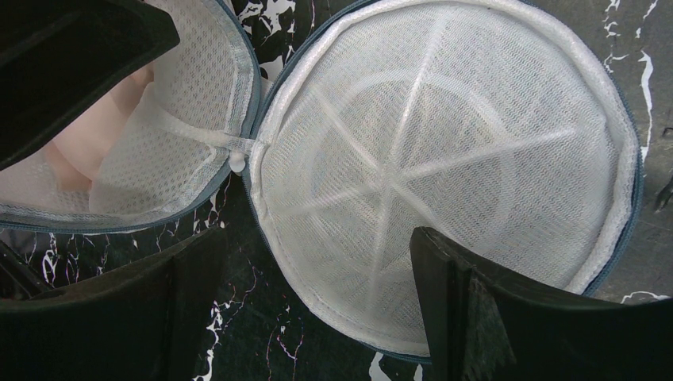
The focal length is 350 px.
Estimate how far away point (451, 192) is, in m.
0.144
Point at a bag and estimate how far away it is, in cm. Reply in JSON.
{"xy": [440, 119], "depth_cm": 14.4}
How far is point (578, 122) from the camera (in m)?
0.121
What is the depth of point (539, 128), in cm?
12.7
